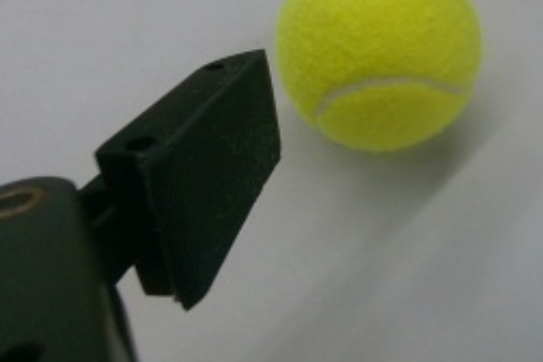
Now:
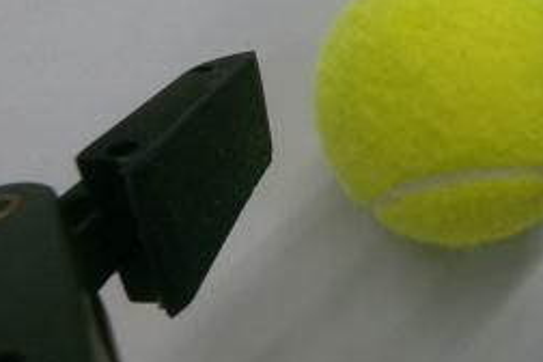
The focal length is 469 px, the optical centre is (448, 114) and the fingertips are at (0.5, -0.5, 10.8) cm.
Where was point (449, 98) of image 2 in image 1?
[354, 30]
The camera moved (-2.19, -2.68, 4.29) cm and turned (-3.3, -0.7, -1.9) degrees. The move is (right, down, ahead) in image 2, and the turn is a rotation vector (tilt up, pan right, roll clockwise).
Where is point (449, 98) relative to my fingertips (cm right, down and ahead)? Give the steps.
In image 1: (354, 30)
Lens distortion: small
Corrected for the turn = (354, 30) rotated by (3.3, 0.7, 1.9) degrees = (362, -1)
Parallax in y = -1 − 98 = -99 px
Pixels from centre = -1 − 114 = -115 px
Depth = (focal length × move down − pixels from centre × move ahead) / parallax = (469 × (-2.68) − (-115) × 4.29) / (-99) = (-1256.92 − (-493.35)) / (-99) = -763.57 / (-99) = 7.7 cm
Right of the camera = (x − centre x) × depth / focal length = (449 − 448) × 7.7 / 469 = 0.0 cm
Down from the camera = (y − centre y) × depth / focal length = (98 − 114) × 7.7 / 469 = -0.3 cm
Offset = (right, down, depth) − fingertips = (0.0, -0.3, 7.7) − (0.5, -0.5, 10.8) = (-0.5, 0.2, -3.1) cm
Between the fingers? maybe
